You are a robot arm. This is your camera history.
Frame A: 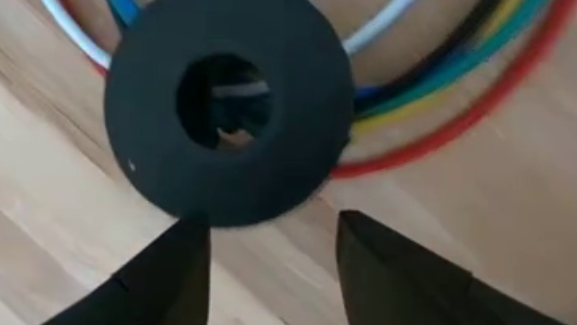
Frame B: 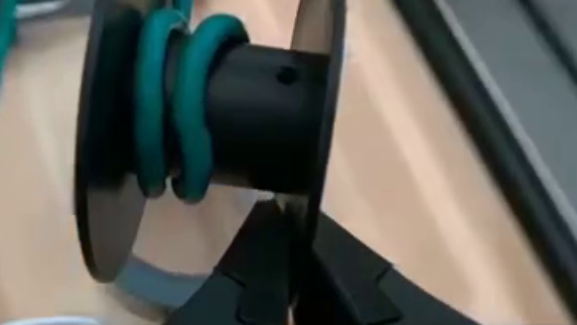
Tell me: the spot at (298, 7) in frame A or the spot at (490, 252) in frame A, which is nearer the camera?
the spot at (298, 7) in frame A
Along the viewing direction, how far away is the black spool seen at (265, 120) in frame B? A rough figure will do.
approximately 10 cm
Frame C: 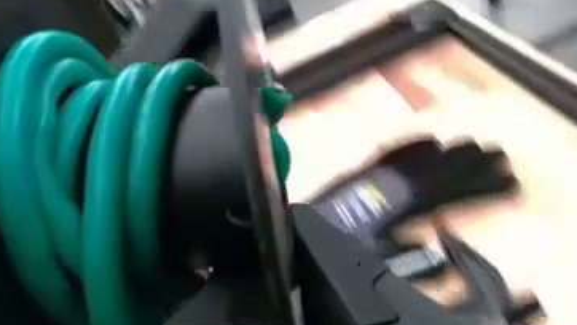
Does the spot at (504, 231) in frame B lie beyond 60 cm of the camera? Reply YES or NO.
NO
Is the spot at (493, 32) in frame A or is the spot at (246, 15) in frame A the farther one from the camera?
the spot at (493, 32) in frame A
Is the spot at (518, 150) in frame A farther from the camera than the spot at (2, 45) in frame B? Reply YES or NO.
NO
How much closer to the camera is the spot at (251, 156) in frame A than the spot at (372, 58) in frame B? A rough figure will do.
24 cm
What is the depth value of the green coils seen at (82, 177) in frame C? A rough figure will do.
approximately 9 cm
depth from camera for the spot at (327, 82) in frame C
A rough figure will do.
approximately 71 cm
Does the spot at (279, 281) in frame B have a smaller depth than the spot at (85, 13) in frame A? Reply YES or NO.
YES
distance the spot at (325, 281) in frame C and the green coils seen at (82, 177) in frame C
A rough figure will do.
approximately 4 cm
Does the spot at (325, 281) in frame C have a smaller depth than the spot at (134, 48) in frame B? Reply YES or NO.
YES
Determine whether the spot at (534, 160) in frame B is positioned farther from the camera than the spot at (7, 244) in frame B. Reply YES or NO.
YES
